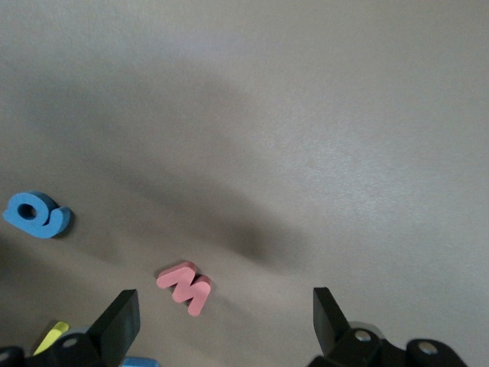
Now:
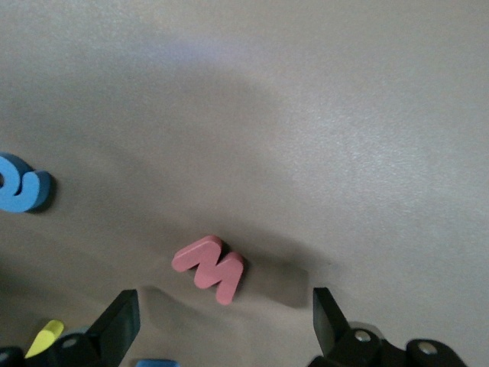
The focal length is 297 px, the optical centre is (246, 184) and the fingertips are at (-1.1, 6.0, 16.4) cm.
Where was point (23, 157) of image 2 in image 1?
[51, 195]
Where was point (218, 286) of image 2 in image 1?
[190, 301]
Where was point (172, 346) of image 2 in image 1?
[153, 348]
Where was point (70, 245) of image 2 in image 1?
[80, 265]
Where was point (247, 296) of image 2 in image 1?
[213, 310]
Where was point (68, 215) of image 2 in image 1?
[81, 241]
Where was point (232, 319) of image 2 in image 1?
[201, 328]
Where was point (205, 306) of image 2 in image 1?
[179, 316]
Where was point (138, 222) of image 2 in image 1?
[134, 248]
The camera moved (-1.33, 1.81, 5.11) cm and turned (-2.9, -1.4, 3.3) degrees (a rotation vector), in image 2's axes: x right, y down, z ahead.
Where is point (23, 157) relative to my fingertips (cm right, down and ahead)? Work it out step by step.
Same point in image 1: (51, 195)
Lens distortion: small
Without the rotation = (51, 195) rotated by (2.9, 1.4, -3.3) degrees = (62, 191)
Parallax in x = 62 - 23 = 39 px
Pixels from centre = 62 - 246 = -184 px
Depth = (focal length * move right - pixels from centre * move ahead) / parallax = (297 * (-1.33) - (-184) * 5.11) / 39 = (-395.01 - (-940.24)) / 39 = 545.23 / 39 = 14.0 cm
Right of the camera = (x - centre x) * depth / focal length = (23 - 246) * 14.0 / 297 = -10.5 cm
Down from the camera = (y - centre y) * depth / focal length = (157 - 184) * 14.0 / 297 = -1.3 cm
From the fingertips = (right, down, depth) - fingertips = (-10.5, -1.3, 14.0) - (-1.1, 6.0, 16.4) = (-9.4, -7.3, -2.4) cm
Between the fingers? no
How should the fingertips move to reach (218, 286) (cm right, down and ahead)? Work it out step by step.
Same point in image 1: (190, 301)
Lens distortion: small, but the point shifts too little to triangulate reliably
Depth by eye: about 14.6 cm
Right of the camera = (x - centre x) * depth / focal length = (218 - 246) * 14.6 / 297 = -1.4 cm
Down from the camera = (y - centre y) * depth / focal length = (286 - 184) * 14.6 / 297 = 5.0 cm
From the fingertips = (right, down, depth) - fingertips = (-1.4, 5.0, 14.6) - (-1.1, 6.0, 16.4) = (-0.3, -1.0, -1.8) cm
Between the fingers? maybe
